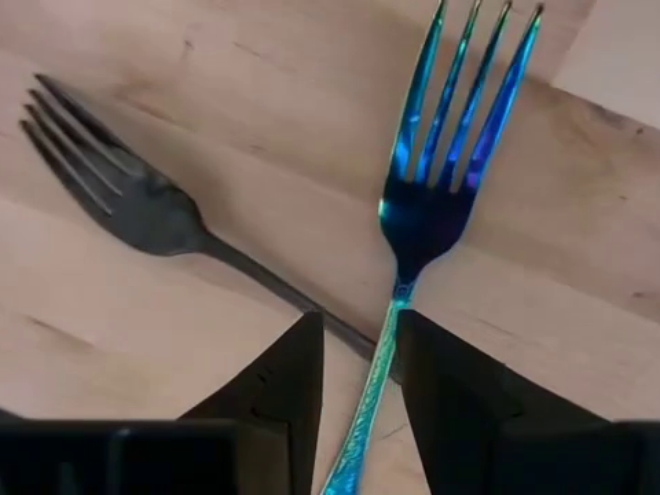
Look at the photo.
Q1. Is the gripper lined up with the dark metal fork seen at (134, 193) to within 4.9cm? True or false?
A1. False.

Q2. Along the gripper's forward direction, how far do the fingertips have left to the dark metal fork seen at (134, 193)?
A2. Roughly 3.1cm.

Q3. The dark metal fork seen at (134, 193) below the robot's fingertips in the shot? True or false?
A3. False.

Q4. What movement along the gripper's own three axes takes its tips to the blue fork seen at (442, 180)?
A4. Move the gripper 2.1cm to the right, 3.1cm up and 2.2cm forward.

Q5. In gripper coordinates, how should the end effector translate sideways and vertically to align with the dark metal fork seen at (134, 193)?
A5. To line the gripper up with the dark metal fork seen at (134, 193) in its own frame, it should move 6.6cm to the left and 2.6cm up.

